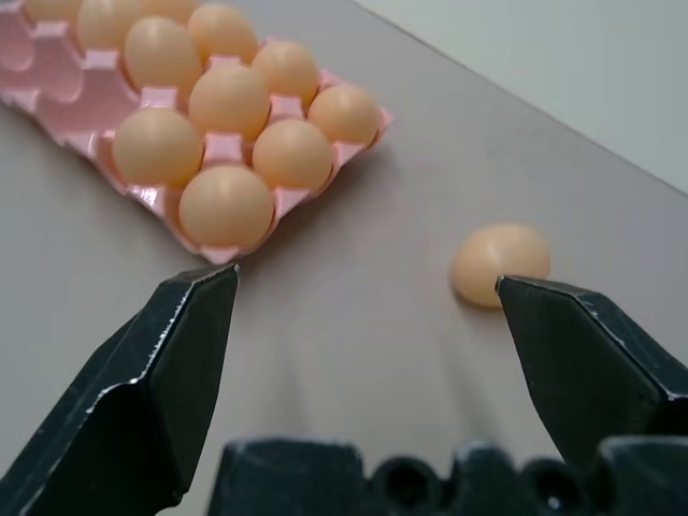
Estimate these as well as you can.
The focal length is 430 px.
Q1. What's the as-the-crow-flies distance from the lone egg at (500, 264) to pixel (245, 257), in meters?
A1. 0.122 meters

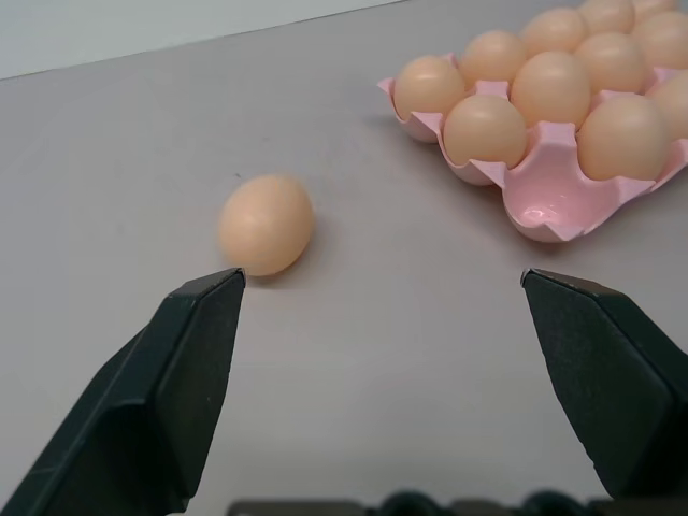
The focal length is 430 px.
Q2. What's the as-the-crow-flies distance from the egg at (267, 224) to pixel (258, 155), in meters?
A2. 0.086 meters

